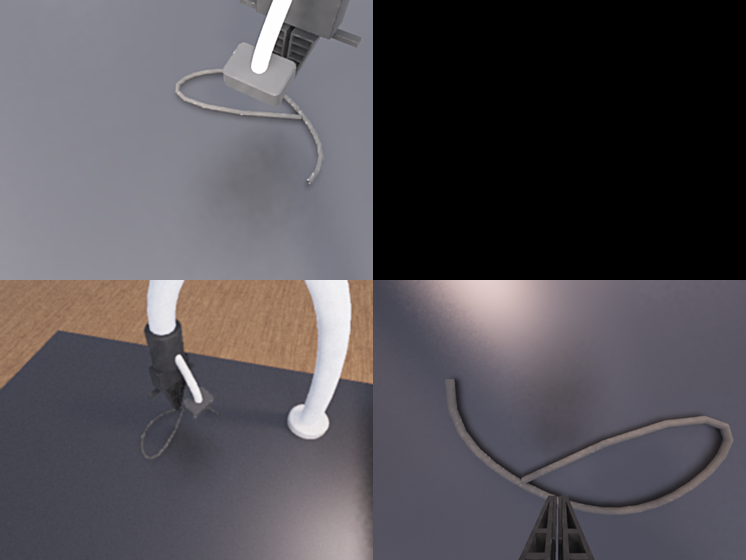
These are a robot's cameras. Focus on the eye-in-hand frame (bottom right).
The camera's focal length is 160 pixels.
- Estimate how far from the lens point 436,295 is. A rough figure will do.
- 0.11 meters
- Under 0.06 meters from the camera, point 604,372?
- no
